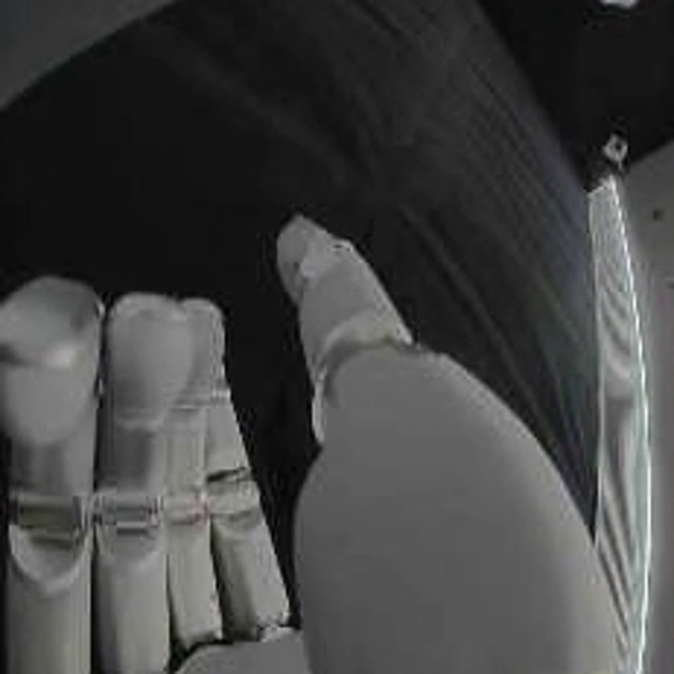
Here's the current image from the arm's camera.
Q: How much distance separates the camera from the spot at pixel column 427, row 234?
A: 999 mm
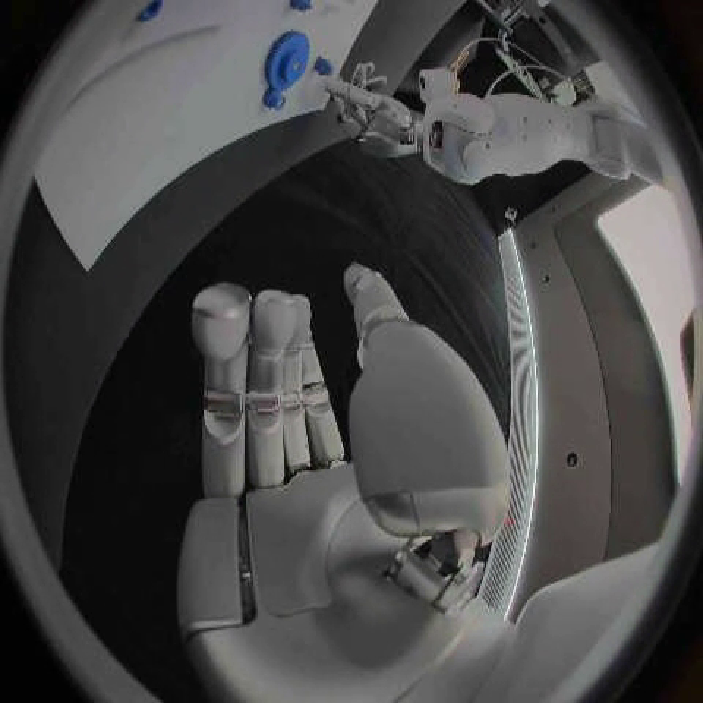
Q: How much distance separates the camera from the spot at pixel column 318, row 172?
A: 773 mm
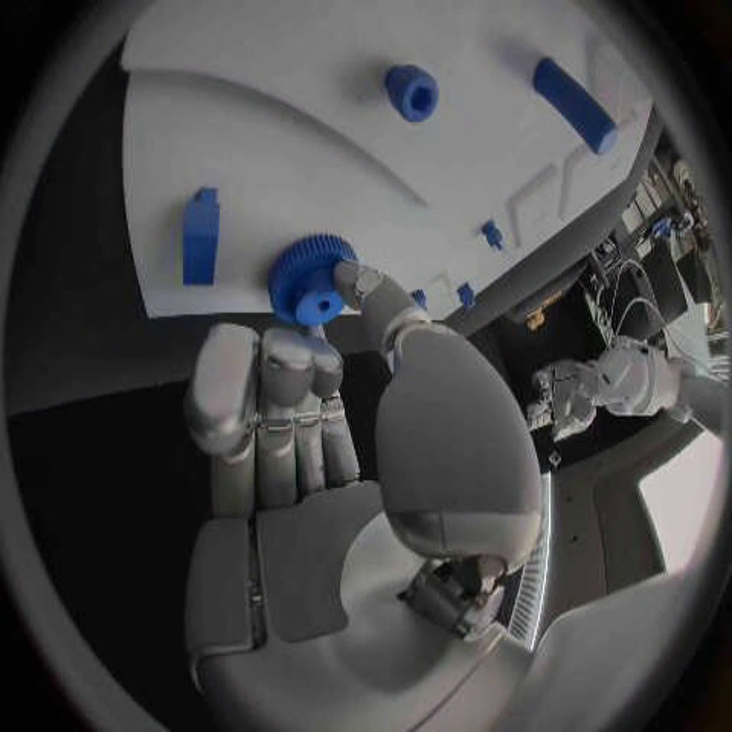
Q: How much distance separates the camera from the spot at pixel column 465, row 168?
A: 87 mm
